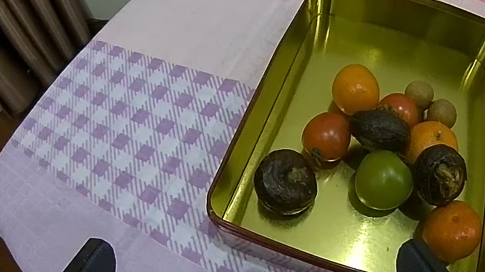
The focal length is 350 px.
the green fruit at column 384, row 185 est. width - 3.6 centimetres
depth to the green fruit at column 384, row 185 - 19.8 centimetres
